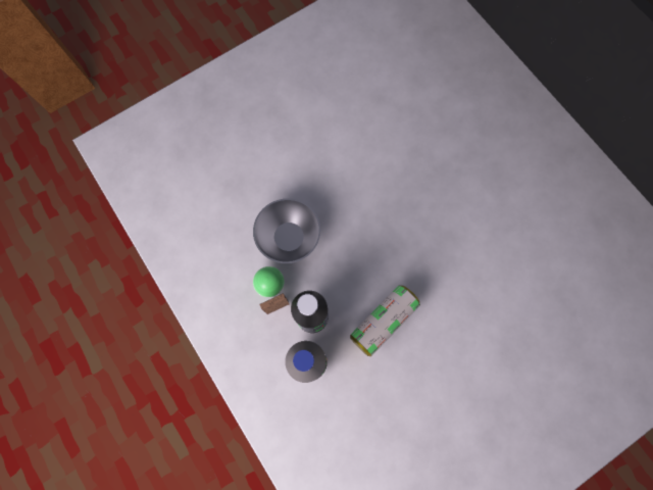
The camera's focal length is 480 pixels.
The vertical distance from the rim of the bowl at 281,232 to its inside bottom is 4.2cm.
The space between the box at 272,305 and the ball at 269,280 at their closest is 1.1cm.
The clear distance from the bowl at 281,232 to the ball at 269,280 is 1.1cm.
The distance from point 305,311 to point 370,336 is 16.4cm.
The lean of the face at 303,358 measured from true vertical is 90 deg.
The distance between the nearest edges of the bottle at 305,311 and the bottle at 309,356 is 2.1cm.
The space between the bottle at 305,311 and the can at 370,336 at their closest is 4.7cm.
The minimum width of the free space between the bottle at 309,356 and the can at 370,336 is 5.2cm.
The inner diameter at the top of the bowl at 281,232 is 11.9cm.
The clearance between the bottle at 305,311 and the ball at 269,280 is 4.3cm.
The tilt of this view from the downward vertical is 15 deg.
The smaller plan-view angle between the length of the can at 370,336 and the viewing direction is 48 deg.
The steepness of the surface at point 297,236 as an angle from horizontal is 1 deg.
